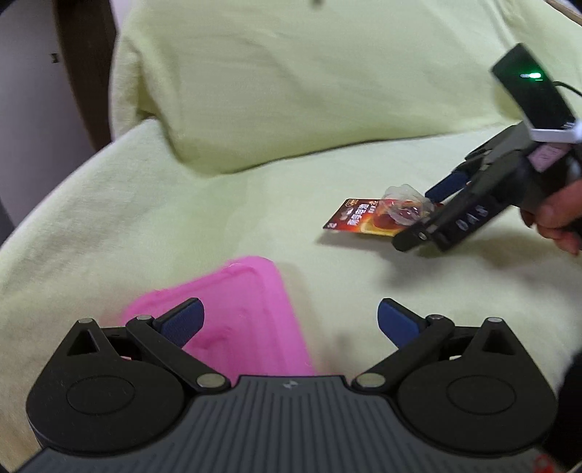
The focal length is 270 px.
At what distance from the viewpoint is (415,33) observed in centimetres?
37.1

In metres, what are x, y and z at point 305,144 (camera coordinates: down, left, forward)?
(-0.171, -0.022, 0.488)

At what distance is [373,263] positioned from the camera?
0.248m

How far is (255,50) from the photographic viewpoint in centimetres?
37.9

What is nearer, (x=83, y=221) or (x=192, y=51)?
(x=83, y=221)

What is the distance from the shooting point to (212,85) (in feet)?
1.355

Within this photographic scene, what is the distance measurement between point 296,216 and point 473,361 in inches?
11.49

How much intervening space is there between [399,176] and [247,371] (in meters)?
0.325

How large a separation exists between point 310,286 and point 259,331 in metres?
0.066

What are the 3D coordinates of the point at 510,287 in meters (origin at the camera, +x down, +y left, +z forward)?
(0.045, -0.192, 0.181)

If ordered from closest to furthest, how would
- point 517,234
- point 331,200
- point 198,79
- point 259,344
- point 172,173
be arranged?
point 259,344 → point 517,234 → point 331,200 → point 198,79 → point 172,173

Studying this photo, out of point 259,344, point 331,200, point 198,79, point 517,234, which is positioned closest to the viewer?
point 259,344

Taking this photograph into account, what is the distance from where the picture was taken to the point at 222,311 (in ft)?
0.744

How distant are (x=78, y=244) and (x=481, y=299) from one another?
15.07 inches

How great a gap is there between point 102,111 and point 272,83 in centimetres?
215.9

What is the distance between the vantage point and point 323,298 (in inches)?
9.05

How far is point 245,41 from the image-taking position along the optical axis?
369 millimetres

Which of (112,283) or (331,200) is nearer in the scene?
(112,283)

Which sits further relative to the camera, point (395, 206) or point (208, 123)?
point (208, 123)

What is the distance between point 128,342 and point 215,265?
0.226 meters

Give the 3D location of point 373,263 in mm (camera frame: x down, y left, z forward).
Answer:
(26, -75, 248)

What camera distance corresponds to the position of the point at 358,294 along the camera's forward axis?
0.224 meters

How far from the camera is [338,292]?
23.1cm
